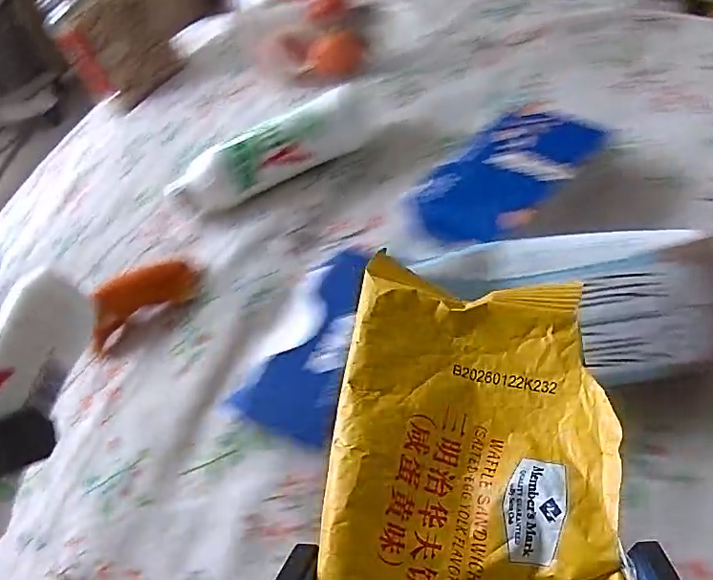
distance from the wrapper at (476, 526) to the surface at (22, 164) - 1792 mm
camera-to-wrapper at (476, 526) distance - 103 mm
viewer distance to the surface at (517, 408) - 118 mm
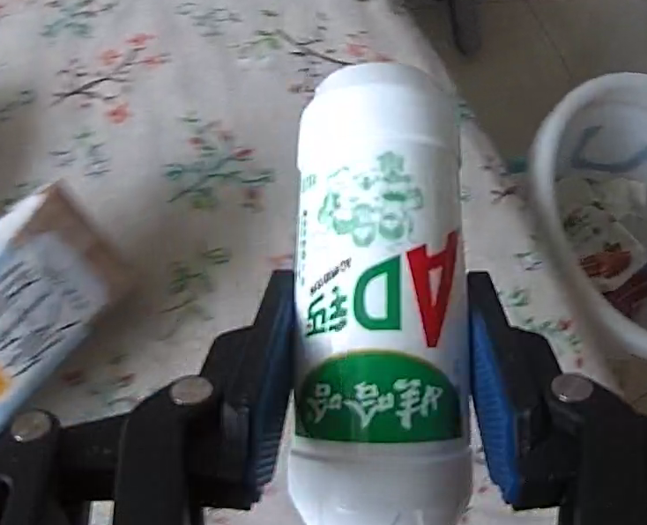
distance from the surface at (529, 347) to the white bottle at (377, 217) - 37 mm
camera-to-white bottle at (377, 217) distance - 99 mm
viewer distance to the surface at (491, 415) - 85 mm
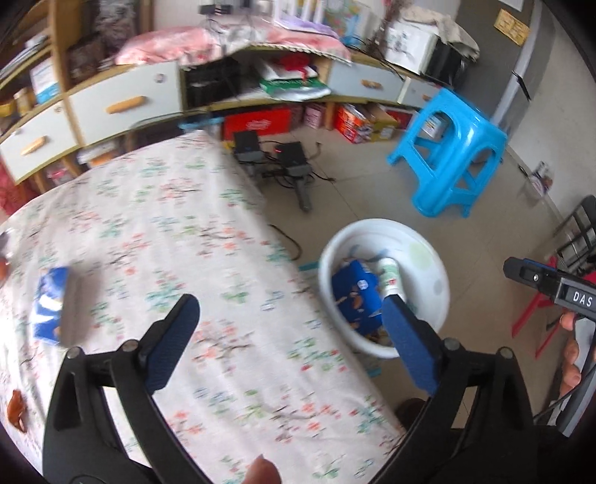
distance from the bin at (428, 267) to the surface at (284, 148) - 536 mm
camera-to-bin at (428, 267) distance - 296 mm
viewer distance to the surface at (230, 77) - 607 mm
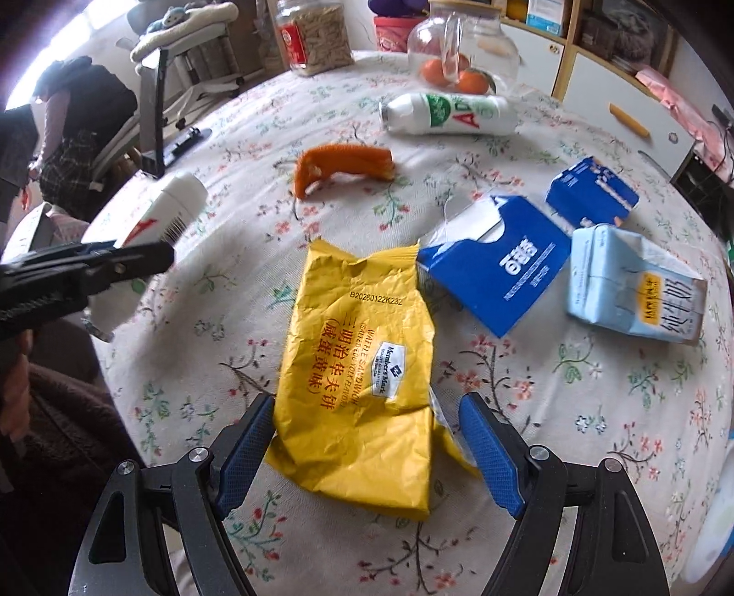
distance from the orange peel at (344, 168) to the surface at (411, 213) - 53 mm
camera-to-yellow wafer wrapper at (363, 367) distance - 114 mm
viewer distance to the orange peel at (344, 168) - 161 mm
